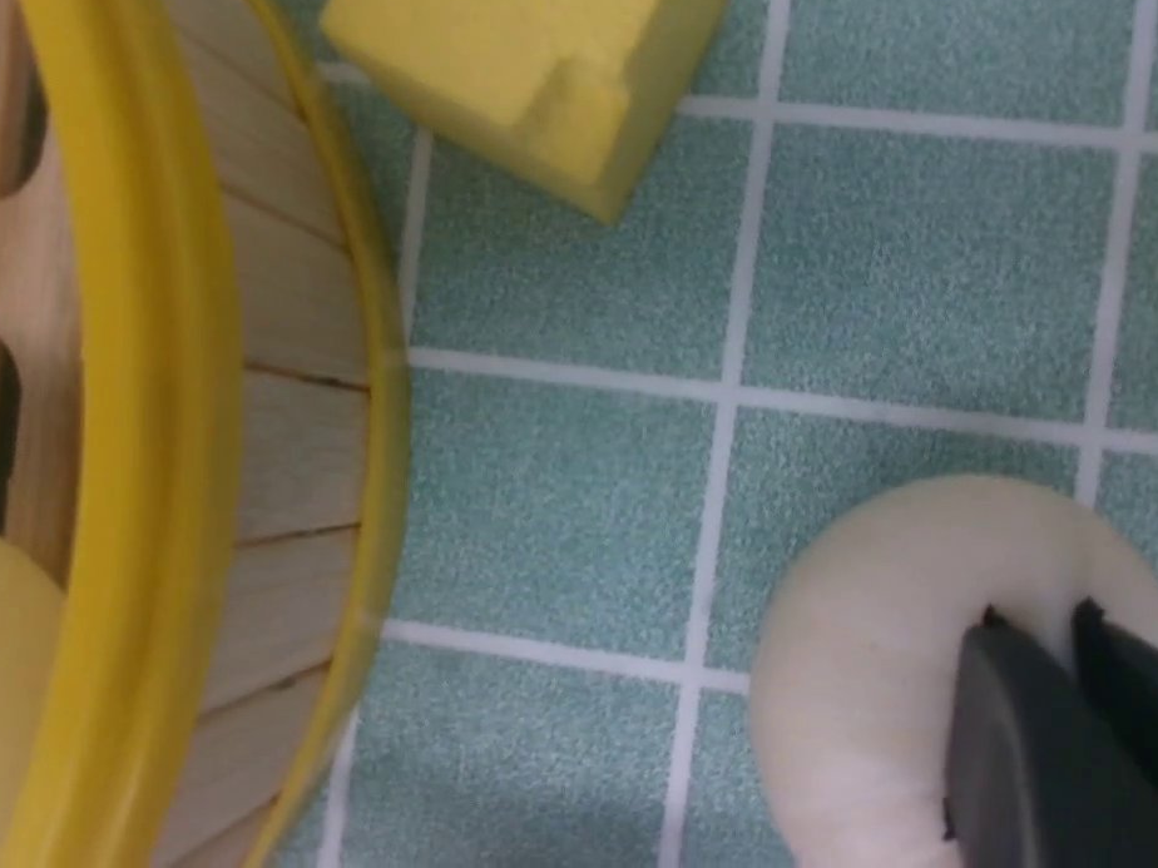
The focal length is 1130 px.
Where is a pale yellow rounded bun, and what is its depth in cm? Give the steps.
Position in the image: (968, 544)
Endpoints: (771, 810), (1089, 512)
Size in pixels = √((1089 - 771)² + (810 - 512)²) = 436 px
Physical size ≈ 4.8 cm
Depth = focal length · physical size / size in pixels = 1130 · 4.8 / 436 = 12.4 cm
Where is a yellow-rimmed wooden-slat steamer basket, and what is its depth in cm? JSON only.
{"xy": [88, 365], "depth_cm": 9.8}
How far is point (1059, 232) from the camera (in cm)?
14.9
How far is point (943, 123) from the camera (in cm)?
15.2
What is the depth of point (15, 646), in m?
0.116
